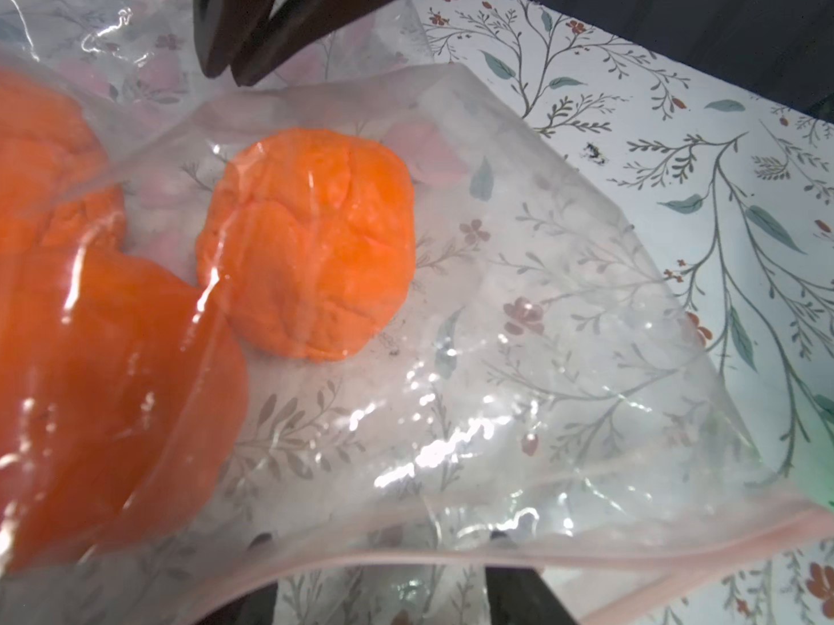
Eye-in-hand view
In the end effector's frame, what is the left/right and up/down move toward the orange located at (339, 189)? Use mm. left by 12 millimetres, up by 72 millimetres
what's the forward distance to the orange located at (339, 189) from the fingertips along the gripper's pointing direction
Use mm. about 58 millimetres
